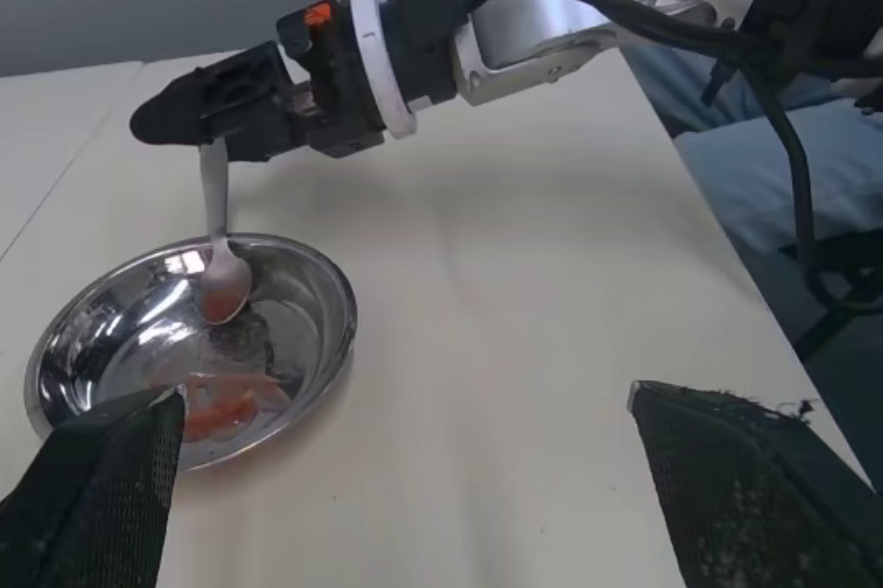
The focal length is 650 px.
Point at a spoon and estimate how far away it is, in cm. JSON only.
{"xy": [226, 284], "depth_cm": 30.9}
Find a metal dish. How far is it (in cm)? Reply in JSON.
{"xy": [130, 335], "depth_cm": 30.1}
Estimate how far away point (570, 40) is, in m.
0.258
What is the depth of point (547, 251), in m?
0.334
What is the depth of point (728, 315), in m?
0.290
